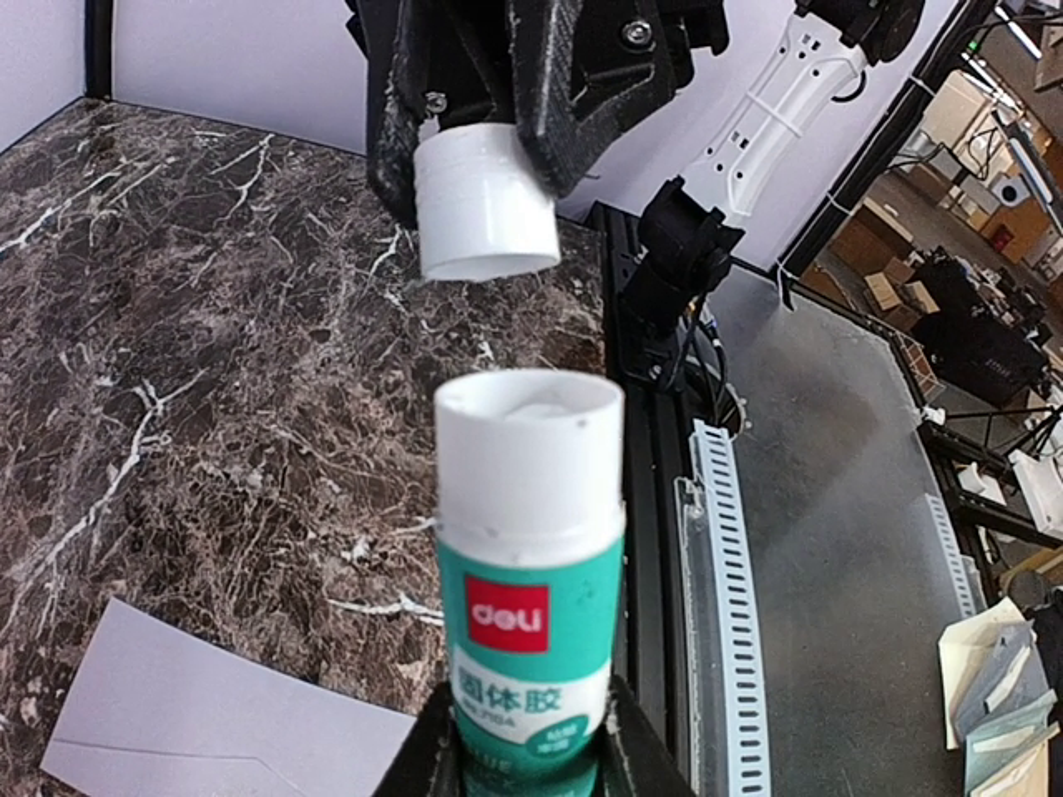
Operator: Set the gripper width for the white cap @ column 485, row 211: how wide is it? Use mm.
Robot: About 20 millimeters, judging by the image.
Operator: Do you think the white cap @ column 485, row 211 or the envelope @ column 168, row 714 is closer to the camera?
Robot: The white cap.
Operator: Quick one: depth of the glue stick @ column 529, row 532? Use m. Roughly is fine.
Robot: 0.06 meters from the camera.
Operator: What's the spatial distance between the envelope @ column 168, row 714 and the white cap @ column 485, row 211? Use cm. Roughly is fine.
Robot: roughly 30 centimeters
